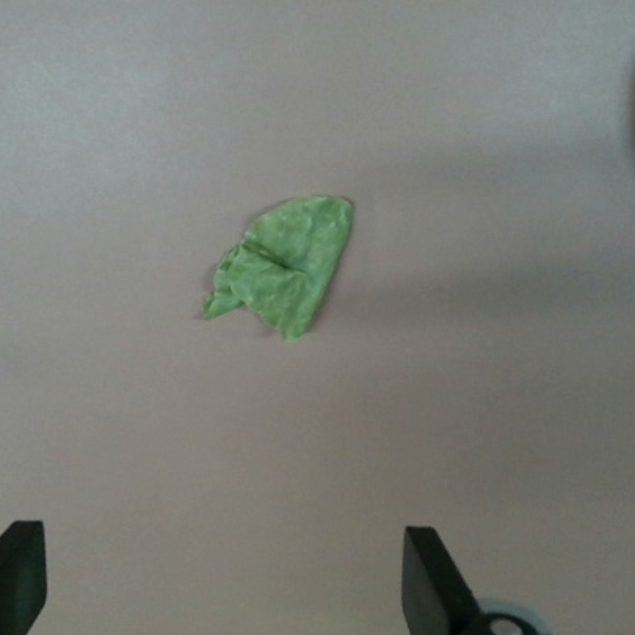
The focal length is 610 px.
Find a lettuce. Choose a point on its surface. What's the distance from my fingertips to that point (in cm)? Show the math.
Where the fingertips would meet: at (225, 556), depth ≈ 16.4 cm
Lettuce: at (283, 268), depth ≈ 47.4 cm
Ahead = object depth − fingertip depth = 47.4 − 16.4 = 31.0 cm
Right of the fingertips ≈ 2.5 cm
Down from the fingertips ≈ -10.7 cm
Straight-line distance = √(ahead² + right² + down²) = √(31.0² + 2.5² + (-10.7)²) = 32.9 cm
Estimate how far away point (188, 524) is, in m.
0.562
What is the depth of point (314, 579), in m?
0.577
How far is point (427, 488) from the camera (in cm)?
54.5
